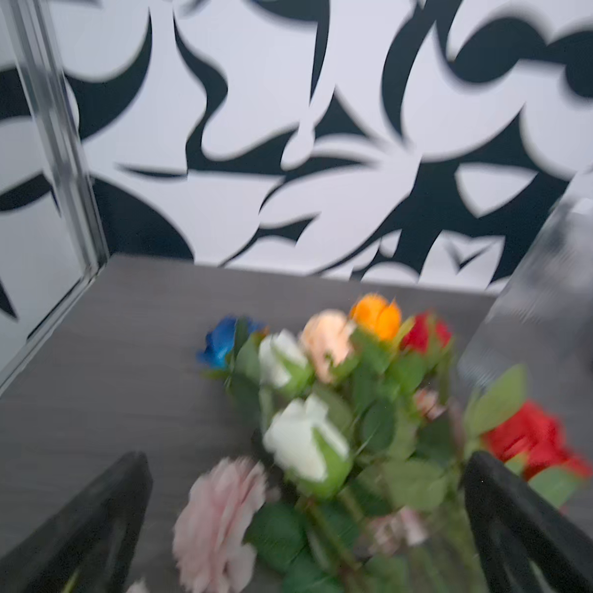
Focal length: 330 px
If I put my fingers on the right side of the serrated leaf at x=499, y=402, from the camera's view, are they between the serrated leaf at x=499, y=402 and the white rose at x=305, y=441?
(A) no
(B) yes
(A)
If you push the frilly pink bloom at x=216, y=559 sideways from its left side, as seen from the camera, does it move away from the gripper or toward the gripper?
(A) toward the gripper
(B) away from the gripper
(A)
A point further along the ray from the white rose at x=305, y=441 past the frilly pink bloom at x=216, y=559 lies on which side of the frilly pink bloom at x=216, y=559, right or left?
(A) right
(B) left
(B)
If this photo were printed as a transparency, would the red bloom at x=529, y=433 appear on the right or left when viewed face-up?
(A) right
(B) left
(A)
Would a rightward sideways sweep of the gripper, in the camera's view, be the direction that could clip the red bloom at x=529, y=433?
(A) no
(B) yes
(B)
